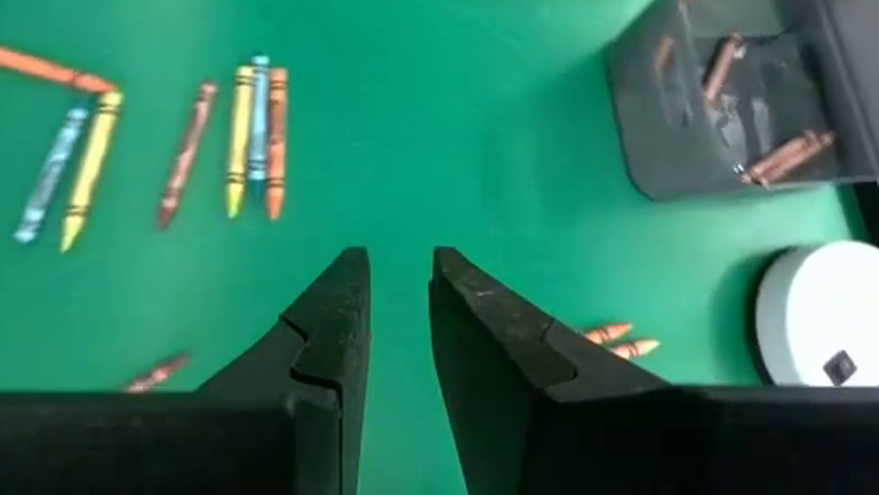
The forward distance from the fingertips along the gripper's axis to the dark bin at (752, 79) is 321 millimeters.
